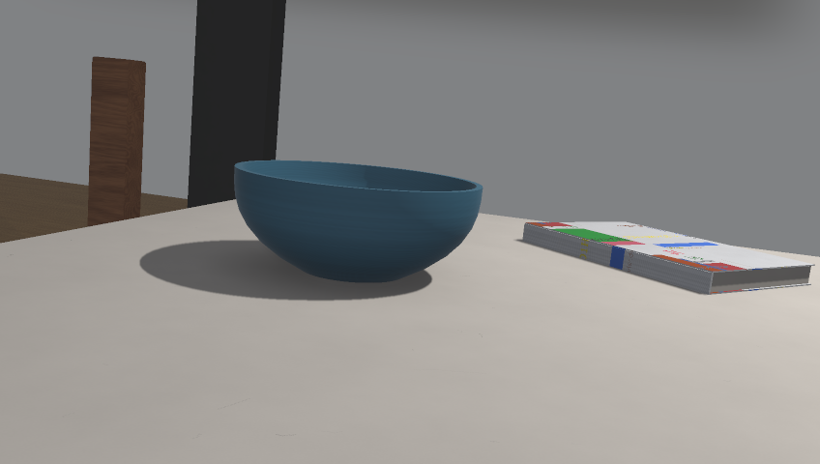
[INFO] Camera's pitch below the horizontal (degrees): 9
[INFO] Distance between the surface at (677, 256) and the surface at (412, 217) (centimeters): 25.7
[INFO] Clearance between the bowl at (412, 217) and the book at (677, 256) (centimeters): 14.7
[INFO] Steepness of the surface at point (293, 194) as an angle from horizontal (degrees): 87
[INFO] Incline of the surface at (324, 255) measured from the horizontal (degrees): 47
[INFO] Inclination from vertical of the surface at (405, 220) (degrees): 10
